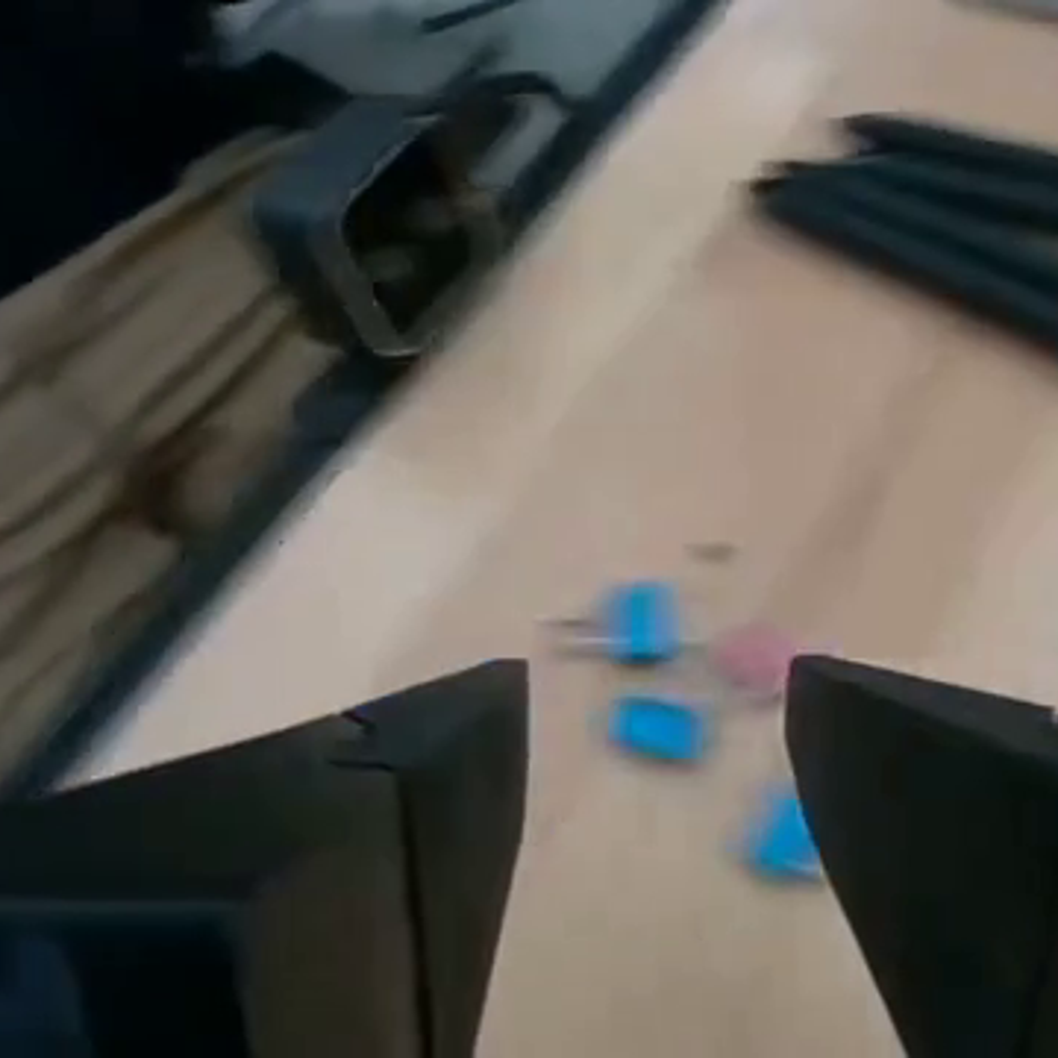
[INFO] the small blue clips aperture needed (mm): 17
